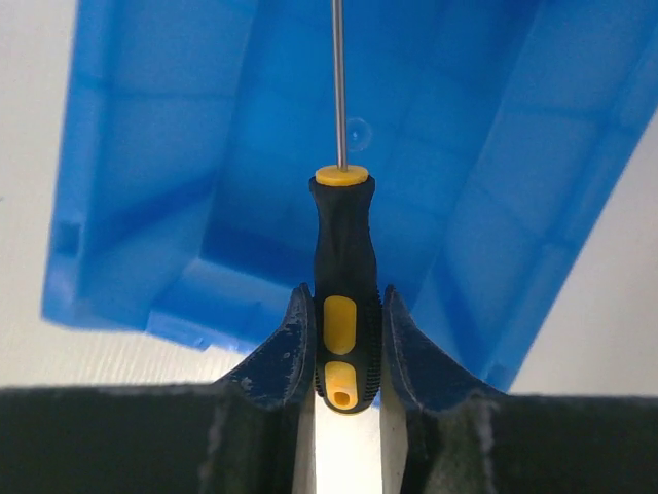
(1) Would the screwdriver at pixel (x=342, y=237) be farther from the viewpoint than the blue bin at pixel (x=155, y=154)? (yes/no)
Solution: No.
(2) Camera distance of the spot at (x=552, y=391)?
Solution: About 27 cm.
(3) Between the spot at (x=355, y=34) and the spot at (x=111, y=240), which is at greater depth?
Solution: The spot at (x=355, y=34).
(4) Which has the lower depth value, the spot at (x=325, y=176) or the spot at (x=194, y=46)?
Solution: The spot at (x=325, y=176).
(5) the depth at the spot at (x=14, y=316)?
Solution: About 29 cm.
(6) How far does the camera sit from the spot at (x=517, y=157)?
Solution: About 18 cm.
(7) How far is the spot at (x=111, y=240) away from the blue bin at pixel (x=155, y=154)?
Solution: About 4 cm.
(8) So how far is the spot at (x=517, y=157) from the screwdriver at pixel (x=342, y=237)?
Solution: About 10 cm.
